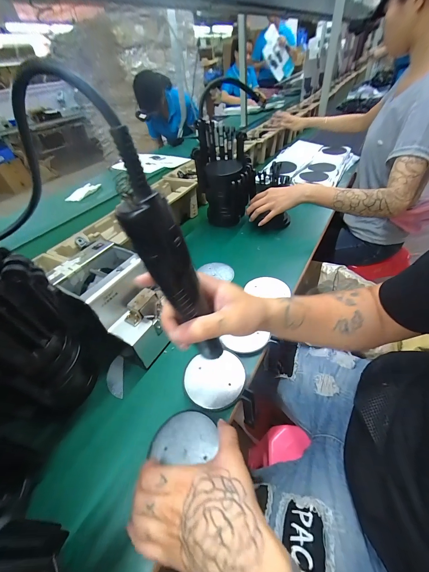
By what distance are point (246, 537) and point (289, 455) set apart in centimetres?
37.8

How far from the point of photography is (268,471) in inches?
17.07

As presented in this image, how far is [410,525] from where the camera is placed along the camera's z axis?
0.258 meters

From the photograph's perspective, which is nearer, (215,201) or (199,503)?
(199,503)

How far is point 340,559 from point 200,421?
0.841 ft

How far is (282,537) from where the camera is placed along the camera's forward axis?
339 millimetres

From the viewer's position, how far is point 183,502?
0.216 metres

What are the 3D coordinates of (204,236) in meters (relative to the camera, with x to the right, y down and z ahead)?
(-0.030, -0.149, 0.700)

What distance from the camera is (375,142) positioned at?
0.706 m

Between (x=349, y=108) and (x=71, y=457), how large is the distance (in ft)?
8.078

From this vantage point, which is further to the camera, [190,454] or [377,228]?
[377,228]

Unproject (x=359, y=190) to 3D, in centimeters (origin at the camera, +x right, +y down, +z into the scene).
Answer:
(35.2, -23.1, 57.1)

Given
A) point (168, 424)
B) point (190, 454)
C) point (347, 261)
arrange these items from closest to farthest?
point (190, 454)
point (168, 424)
point (347, 261)

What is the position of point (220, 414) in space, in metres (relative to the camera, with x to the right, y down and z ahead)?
(0.009, 0.187, 0.342)

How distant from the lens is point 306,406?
0.500 m

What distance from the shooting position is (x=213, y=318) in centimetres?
22.0

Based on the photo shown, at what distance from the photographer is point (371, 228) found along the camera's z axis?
2.731 ft

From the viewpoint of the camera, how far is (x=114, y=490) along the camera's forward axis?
0.952 ft

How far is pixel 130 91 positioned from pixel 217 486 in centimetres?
273.7

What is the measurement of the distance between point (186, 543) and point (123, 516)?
0.116 metres

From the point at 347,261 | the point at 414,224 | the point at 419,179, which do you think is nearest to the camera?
the point at 419,179

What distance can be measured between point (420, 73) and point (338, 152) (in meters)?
0.364

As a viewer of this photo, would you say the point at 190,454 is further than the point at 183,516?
Yes
